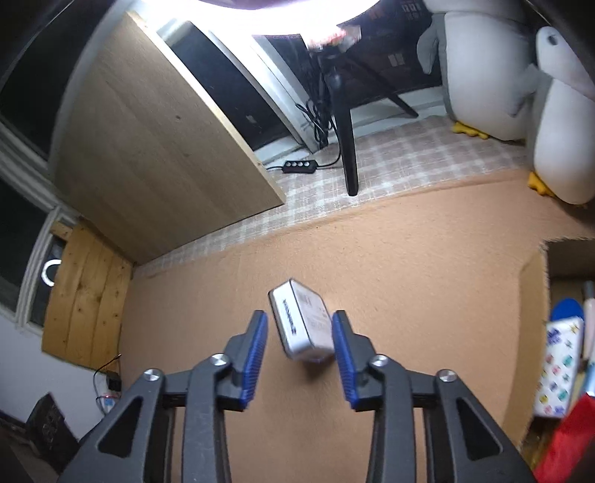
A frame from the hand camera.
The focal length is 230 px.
- Let me know the depth of the small white box at <302, 324>.
- 17.7 cm
- How far from the camera would you say point <222, 305> is?
- 34.0 cm
- Okay, how far behind point <342, 395> does point <348, 187> sit?
- 9.5 cm
